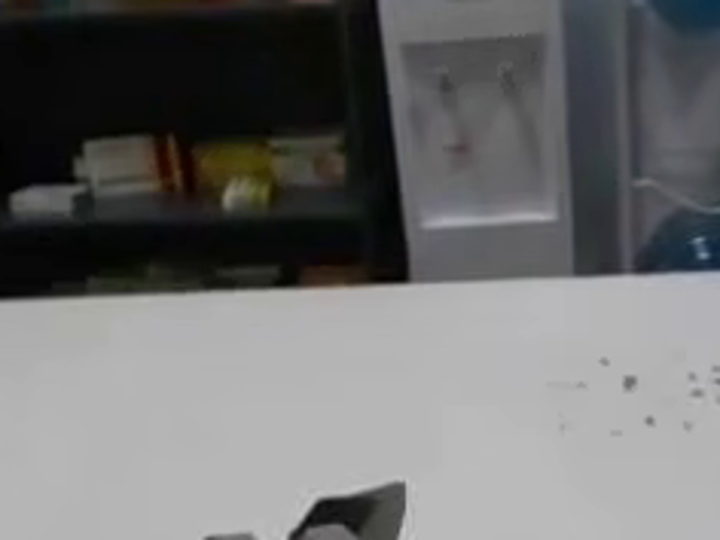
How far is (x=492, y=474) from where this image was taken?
1.732 feet

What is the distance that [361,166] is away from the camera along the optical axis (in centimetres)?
195.8

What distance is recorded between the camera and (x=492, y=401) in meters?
0.592

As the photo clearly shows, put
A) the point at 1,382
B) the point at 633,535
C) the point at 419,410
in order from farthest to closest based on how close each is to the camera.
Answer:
1. the point at 1,382
2. the point at 419,410
3. the point at 633,535

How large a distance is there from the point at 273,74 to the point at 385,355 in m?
1.523

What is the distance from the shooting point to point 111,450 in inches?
23.92

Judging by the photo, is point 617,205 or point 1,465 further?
point 617,205

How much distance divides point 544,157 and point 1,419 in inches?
47.81

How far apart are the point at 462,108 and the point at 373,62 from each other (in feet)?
1.150

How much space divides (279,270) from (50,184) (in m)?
0.528

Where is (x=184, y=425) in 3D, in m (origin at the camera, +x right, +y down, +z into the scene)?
(-0.099, 0.091, 0.620)

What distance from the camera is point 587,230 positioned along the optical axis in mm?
2118

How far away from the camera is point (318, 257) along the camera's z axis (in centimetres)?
211.7

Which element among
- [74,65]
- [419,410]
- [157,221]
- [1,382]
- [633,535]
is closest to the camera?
[633,535]

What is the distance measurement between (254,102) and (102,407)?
154.0cm

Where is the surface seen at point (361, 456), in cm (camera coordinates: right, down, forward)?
(0.3, 10.2, 56.3)

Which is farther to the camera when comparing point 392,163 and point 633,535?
point 392,163

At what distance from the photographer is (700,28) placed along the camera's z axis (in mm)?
1577

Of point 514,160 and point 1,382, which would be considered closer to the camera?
point 1,382

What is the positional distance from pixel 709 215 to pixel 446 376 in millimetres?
1362

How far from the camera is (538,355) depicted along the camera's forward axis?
0.633 m

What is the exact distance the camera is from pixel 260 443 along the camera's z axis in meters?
0.589

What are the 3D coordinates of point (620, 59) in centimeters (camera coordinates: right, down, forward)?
(48.8, -39.4, 183.9)
